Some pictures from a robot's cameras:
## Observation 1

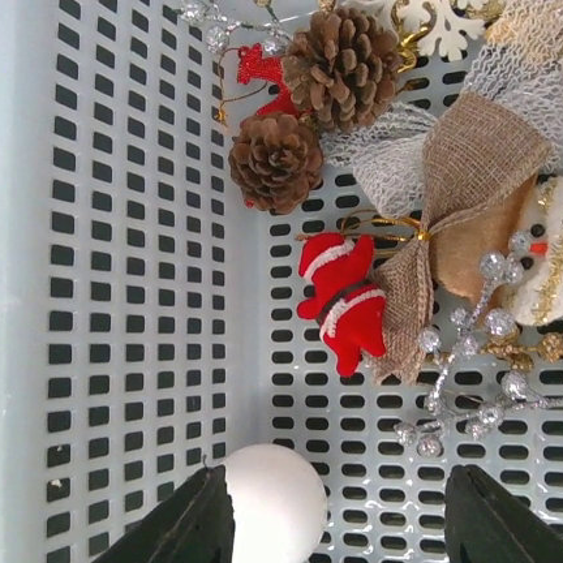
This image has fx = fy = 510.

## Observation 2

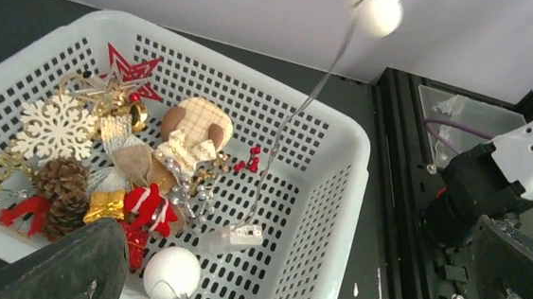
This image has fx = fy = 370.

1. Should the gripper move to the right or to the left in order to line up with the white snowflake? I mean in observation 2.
Left.
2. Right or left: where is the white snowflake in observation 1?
Right.
